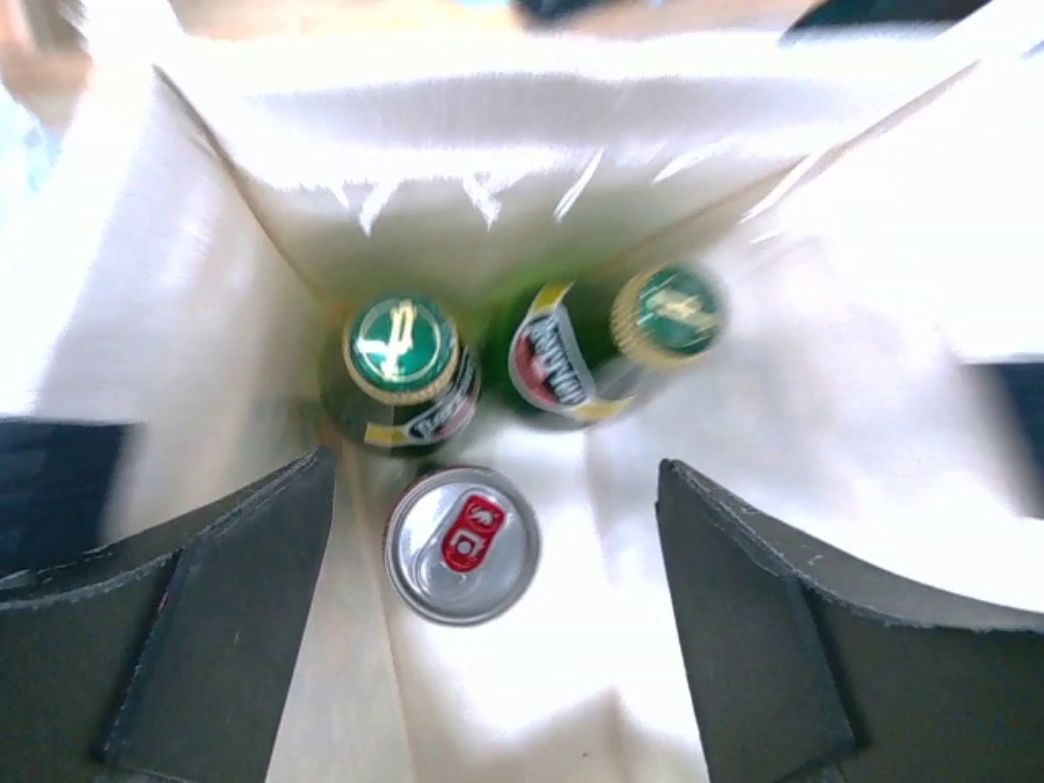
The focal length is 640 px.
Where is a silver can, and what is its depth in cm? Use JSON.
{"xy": [462, 537], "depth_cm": 20.9}
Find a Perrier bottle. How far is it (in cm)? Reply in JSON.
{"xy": [578, 346], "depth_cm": 21.5}
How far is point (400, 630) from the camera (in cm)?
32.8
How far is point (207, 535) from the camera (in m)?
0.093
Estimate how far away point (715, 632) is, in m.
0.105
